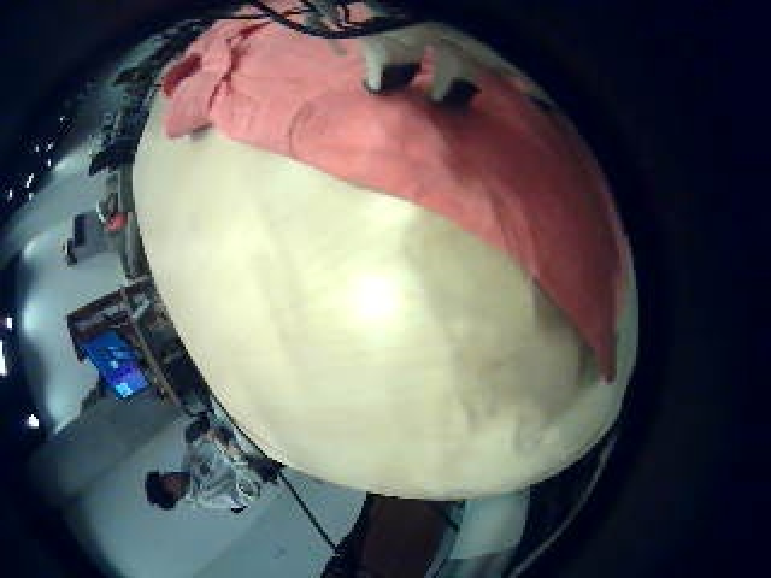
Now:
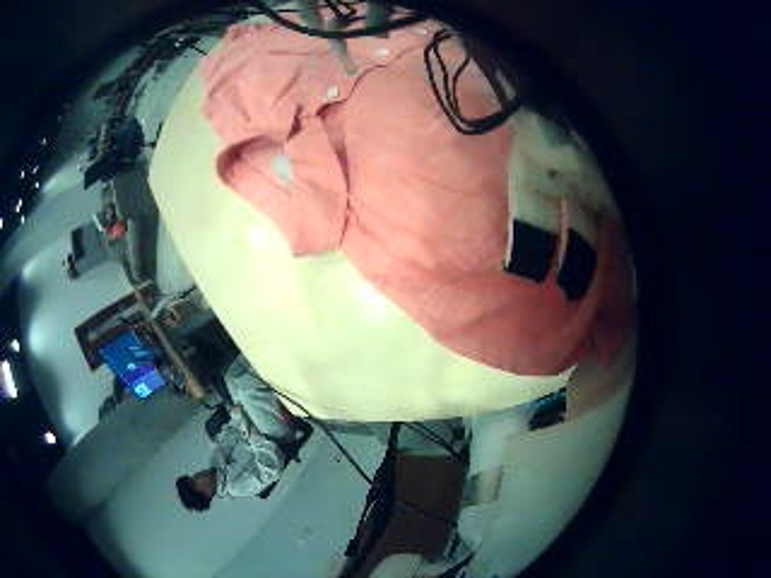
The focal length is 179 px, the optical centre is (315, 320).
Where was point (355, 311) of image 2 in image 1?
[323, 370]
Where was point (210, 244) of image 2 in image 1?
[165, 249]
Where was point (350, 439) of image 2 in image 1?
hidden
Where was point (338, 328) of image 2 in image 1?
[300, 386]
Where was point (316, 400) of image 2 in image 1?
[282, 448]
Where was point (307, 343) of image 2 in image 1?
[264, 391]
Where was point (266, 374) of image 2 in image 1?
[228, 406]
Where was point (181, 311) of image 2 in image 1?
hidden
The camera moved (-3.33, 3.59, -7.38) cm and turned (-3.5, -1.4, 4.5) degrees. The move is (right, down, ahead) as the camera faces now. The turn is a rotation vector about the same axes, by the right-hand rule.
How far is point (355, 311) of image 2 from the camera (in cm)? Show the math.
In image 1: (323, 370)
Lens distortion: small
With the camera's turn undone = (323, 370) rotated by (3.5, 1.4, -4.5) degrees = (331, 358)
Disparity in y = 358 - 311 = 47 px
Pixels from centre = 358 - 320 = 38 px
Depth = (focal length * move down - pixels from centre * move ahead) / disparity = (179 * 3.59 - 38 * (-7.38)) / 47 = (642.61 - (-280.44)) / 47 = 923.05 / 47 = 19.6 cm
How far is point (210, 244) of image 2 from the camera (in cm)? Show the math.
In image 1: (165, 249)
Lens distortion: too large to triangulate
Depth: about 26.8 cm
